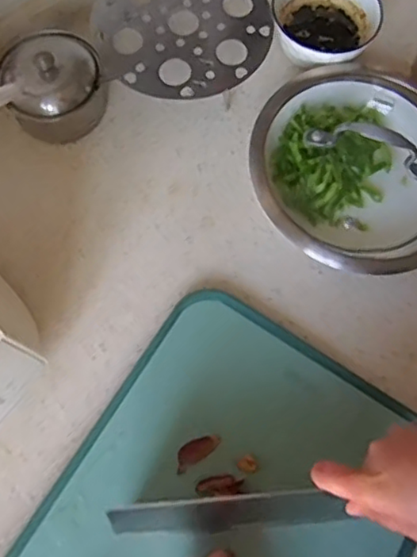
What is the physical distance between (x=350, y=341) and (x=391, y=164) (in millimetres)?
164

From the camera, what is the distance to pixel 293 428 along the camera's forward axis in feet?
1.67

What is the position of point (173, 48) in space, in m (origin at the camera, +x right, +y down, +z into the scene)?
(-0.033, -0.215, 0.559)

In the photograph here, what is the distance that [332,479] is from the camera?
1.384 feet

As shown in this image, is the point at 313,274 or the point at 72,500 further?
the point at 313,274

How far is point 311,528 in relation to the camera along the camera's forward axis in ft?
1.59

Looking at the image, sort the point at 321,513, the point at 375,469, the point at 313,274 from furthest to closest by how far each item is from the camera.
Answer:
the point at 313,274 → the point at 321,513 → the point at 375,469

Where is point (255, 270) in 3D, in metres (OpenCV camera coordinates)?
(0.042, -0.010, 0.554)

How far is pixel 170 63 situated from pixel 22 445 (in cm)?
33.8

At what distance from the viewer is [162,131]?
58.9 centimetres

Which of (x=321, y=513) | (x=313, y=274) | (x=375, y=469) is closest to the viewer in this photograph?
(x=375, y=469)

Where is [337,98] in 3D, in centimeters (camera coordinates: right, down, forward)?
(12.3, -17.2, 57.0)

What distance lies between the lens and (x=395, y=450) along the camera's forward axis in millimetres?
414

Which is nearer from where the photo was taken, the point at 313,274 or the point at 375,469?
the point at 375,469

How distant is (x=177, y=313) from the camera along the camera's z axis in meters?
0.54

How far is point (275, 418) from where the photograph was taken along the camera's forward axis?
20.12 inches

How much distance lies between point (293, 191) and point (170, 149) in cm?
12.5

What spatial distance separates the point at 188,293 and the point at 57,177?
16.2cm

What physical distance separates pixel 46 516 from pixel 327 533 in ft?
0.67

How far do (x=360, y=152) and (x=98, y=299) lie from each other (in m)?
0.27

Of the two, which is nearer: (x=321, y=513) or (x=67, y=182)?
(x=321, y=513)

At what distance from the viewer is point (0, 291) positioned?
0.53 metres

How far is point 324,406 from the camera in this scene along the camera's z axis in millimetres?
512
